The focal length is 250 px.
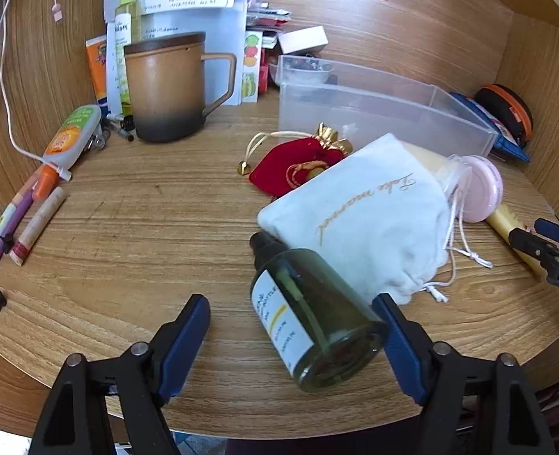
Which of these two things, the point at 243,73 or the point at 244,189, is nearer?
the point at 244,189

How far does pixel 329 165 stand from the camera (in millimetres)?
200

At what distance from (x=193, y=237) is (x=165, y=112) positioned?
0.146 metres

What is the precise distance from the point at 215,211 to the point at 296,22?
15.26 inches

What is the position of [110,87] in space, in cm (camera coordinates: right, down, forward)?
(-25.2, -20.6, 26.8)

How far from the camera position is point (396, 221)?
0.393 ft

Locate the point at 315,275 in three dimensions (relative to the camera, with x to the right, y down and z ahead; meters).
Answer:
(0.014, 0.018, 0.095)

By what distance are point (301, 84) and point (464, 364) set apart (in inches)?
8.55

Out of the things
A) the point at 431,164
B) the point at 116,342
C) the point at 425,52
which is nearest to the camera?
the point at 116,342

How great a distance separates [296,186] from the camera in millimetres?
187

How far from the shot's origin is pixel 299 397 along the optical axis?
10.0 centimetres

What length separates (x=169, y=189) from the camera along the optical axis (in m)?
0.195

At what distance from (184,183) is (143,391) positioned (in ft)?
0.572

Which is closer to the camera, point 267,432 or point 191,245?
point 267,432

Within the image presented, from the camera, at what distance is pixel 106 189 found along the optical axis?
0.191 metres

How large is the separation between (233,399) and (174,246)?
0.334ft

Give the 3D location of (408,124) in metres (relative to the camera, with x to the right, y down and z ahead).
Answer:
(0.127, -0.103, 0.212)

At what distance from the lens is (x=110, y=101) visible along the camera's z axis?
283mm

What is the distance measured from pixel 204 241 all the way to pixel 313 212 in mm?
73

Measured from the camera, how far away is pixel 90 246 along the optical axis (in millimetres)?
148

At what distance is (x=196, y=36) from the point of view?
179mm

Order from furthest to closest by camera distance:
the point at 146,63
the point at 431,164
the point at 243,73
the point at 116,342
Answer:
the point at 243,73 > the point at 146,63 > the point at 431,164 > the point at 116,342
